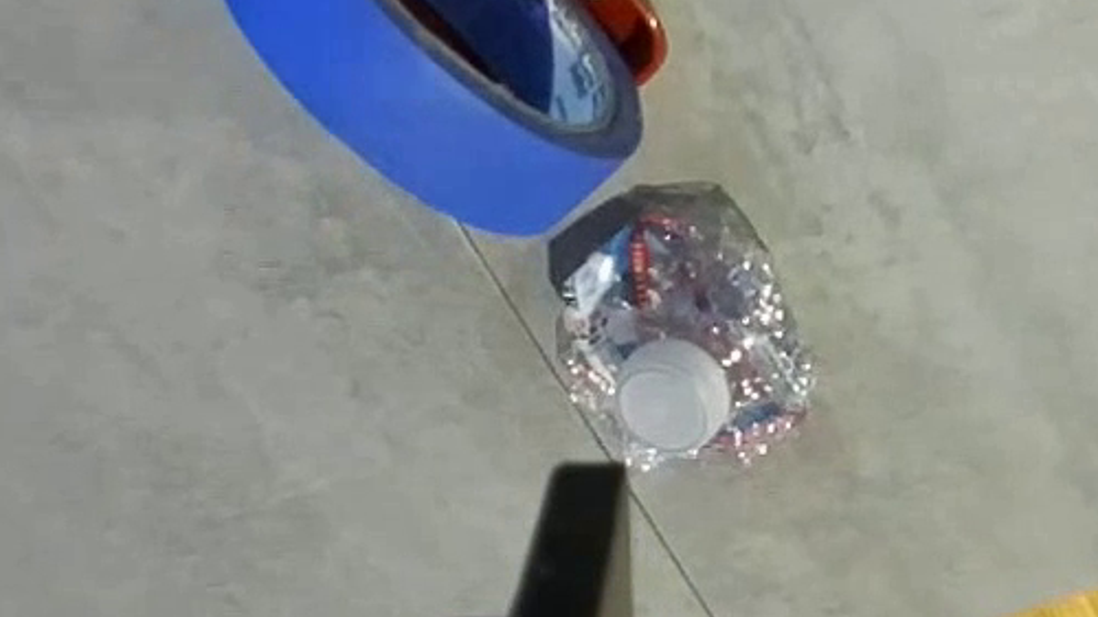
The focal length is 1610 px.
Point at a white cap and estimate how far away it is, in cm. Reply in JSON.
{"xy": [668, 385], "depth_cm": 39.2}
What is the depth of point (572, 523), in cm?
14.0
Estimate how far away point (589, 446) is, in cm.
46.9
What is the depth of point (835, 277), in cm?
43.7
